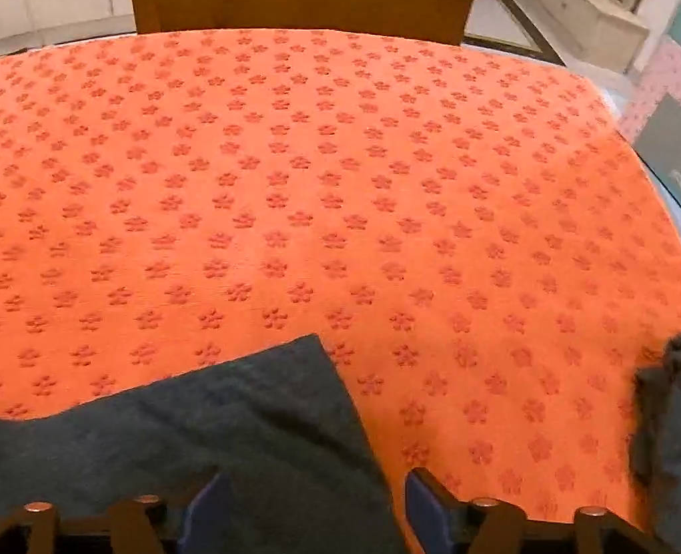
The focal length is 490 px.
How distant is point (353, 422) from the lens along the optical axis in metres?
0.179

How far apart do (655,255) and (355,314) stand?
20.6 cm

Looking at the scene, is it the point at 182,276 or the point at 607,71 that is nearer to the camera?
the point at 182,276

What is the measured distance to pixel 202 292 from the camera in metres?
0.216

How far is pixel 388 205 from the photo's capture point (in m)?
0.261

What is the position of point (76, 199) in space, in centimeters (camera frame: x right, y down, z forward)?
(-14.2, -4.7, 24.2)

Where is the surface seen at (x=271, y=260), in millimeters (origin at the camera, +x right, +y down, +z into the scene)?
(-32, -8, 230)

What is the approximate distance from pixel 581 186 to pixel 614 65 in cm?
283.5

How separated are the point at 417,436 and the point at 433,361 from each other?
35mm

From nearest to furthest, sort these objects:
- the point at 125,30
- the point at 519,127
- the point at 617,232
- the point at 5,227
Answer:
1. the point at 5,227
2. the point at 617,232
3. the point at 519,127
4. the point at 125,30

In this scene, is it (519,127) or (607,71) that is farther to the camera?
(607,71)

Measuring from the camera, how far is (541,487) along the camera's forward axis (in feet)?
0.595

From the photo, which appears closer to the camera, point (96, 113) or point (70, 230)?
point (70, 230)

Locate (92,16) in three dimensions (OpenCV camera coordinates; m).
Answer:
(-1.029, -1.174, 1.732)

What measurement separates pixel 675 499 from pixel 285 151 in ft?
0.862

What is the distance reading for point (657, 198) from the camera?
0.309m

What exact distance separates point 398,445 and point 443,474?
2.2cm

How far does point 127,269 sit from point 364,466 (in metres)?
0.141

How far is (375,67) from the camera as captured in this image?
1.122 ft

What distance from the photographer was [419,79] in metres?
0.340

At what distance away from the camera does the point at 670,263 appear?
272mm

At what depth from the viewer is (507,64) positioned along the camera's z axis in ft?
1.241

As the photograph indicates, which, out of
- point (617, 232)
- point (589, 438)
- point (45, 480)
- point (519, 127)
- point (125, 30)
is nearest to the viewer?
point (45, 480)
